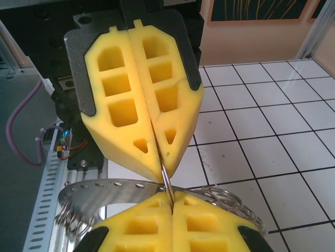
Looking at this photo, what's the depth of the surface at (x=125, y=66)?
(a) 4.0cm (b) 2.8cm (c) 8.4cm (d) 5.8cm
(c) 8.4cm
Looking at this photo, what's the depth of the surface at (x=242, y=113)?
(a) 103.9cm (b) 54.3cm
(b) 54.3cm
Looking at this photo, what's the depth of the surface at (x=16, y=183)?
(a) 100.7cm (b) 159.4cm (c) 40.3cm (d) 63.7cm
(c) 40.3cm
